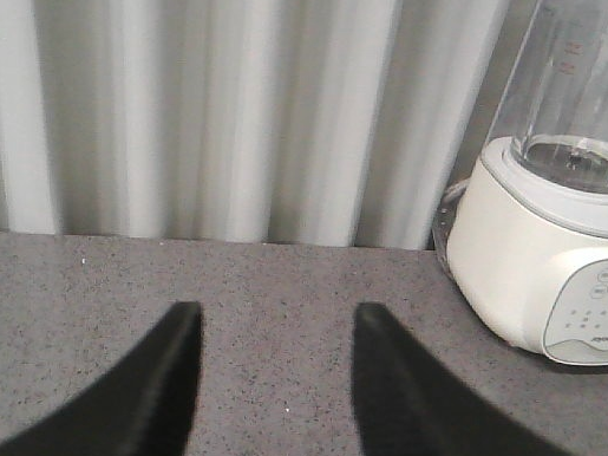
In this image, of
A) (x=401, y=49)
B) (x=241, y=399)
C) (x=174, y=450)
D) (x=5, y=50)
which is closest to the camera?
(x=174, y=450)

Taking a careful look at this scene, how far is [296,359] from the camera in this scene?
0.59 meters

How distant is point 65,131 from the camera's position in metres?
0.66

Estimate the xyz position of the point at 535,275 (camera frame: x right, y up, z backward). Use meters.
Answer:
(0.217, -0.045, -0.568)

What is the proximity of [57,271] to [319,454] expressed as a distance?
1.161 ft

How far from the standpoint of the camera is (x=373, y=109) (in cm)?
66.9

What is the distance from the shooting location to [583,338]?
1.928ft

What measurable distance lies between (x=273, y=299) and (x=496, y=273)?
23.8 centimetres

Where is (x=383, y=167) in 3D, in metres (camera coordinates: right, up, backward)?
(0.102, 0.079, -0.762)

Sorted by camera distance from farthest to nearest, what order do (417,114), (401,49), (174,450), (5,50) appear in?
(417,114) > (401,49) > (5,50) > (174,450)

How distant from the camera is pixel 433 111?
0.71 meters

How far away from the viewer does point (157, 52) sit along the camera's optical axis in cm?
60.7

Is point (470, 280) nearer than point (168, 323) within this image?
No

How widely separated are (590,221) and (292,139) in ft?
1.10

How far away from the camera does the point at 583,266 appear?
0.54 m

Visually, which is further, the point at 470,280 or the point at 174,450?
the point at 470,280

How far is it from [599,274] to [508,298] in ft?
0.29

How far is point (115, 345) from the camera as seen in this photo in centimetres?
57.5

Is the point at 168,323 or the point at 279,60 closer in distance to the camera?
the point at 168,323

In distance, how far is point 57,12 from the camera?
0.59 meters

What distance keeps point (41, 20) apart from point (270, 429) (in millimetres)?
453

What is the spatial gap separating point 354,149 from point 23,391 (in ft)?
1.40

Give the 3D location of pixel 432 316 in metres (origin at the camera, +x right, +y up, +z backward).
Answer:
(0.144, -0.099, -0.674)
